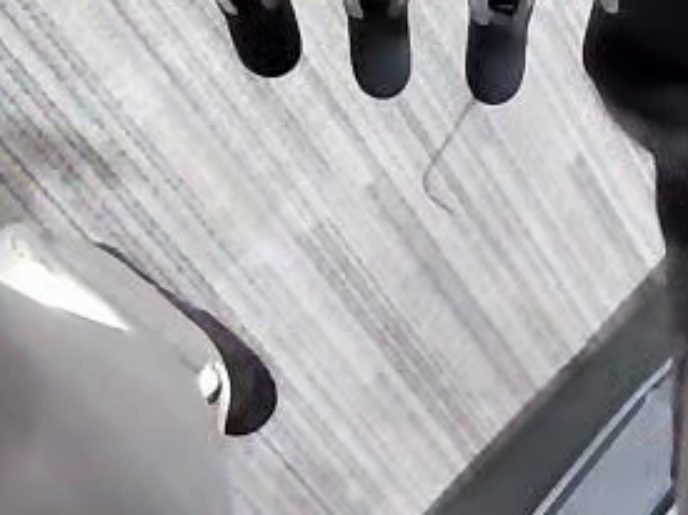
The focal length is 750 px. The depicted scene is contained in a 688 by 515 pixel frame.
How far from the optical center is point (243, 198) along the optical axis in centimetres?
59.9

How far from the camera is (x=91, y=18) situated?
1.843ft

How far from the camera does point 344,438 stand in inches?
24.77

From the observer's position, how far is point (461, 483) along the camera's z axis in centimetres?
66.2

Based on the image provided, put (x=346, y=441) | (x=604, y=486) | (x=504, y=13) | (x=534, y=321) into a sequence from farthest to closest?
(x=534, y=321) → (x=346, y=441) → (x=604, y=486) → (x=504, y=13)

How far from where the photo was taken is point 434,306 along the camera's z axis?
0.66 m

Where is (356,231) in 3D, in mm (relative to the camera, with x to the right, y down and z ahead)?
(12, -22, 631)

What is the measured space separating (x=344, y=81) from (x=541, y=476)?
356 millimetres

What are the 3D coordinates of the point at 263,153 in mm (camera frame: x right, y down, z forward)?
(-59, -80, 604)

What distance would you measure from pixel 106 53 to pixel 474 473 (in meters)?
0.45

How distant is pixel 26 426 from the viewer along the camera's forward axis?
0.16m

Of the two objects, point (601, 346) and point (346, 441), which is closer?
point (346, 441)

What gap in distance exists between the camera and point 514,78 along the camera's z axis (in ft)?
0.60

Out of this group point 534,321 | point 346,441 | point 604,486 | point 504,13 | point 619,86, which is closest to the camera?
point 619,86

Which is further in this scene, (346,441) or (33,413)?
(346,441)

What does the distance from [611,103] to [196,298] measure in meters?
0.54

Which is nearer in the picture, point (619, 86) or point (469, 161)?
point (619, 86)

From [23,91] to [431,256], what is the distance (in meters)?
0.32

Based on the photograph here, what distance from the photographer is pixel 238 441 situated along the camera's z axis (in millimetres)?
601

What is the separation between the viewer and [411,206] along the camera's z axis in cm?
64.9

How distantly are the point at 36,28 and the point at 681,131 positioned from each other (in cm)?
55.8

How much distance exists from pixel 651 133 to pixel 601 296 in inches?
27.19

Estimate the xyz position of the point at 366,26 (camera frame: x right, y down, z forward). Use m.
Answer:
(0.006, -0.054, 0.178)
